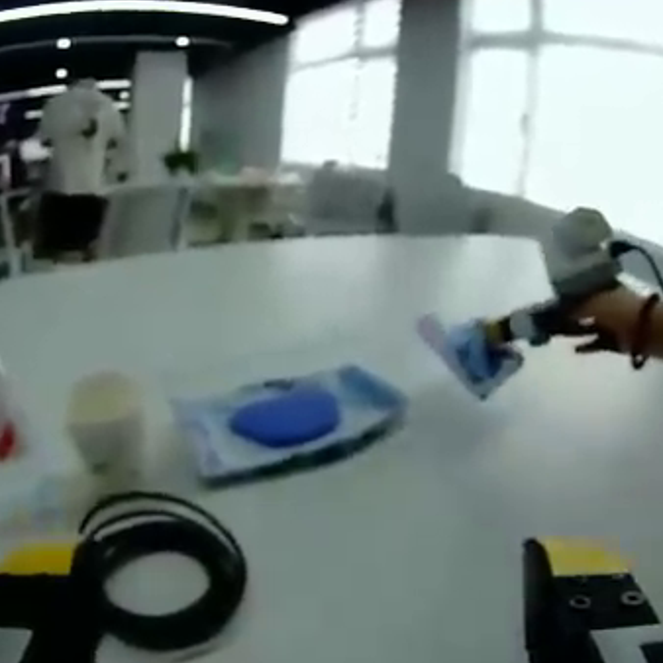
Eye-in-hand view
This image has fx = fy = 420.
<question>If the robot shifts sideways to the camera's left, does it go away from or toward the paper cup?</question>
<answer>Toward</answer>
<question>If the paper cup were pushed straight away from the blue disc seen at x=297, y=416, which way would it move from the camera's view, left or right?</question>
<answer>Left</answer>
